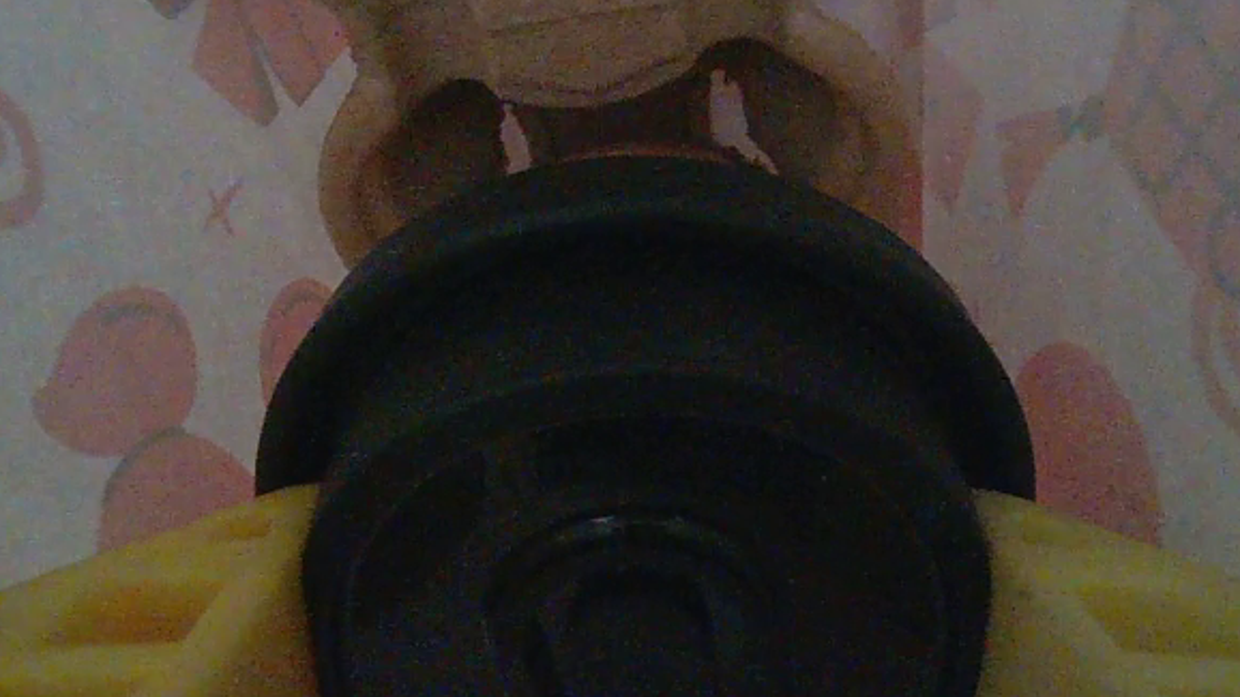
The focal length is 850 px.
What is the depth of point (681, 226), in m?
0.075
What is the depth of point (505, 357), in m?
0.069
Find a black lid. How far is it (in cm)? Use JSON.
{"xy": [648, 427], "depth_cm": 6.9}
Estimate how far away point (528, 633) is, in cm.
7.4
